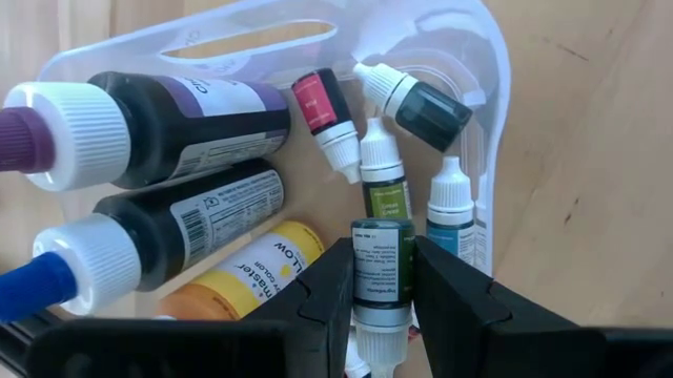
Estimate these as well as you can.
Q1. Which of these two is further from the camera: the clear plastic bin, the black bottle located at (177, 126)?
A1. The clear plastic bin.

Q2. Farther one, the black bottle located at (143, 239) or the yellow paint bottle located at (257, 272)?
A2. It would be the yellow paint bottle.

